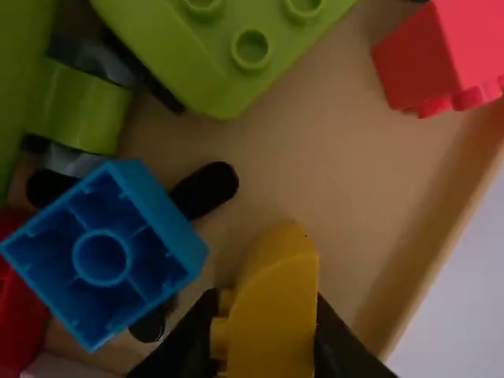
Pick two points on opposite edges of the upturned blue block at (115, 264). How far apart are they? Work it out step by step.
True size ~ 3.2 cm
Edge pixels: (62, 195), (150, 310)
Size in the image = sqrt((150 - 62)**2 + (310 - 195)**2) = 145 px
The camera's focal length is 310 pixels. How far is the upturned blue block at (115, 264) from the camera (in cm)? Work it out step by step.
Depth = focal length * true size / size in the image = 310 * 3.2 / 145 = 6.8 cm
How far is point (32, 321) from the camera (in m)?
0.09
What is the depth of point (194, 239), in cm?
8.2
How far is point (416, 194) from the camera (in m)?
0.10
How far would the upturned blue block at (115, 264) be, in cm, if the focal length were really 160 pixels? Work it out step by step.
Depth = focal length * true size / size in the image = 160 * 3.2 / 145 = 3.5 cm
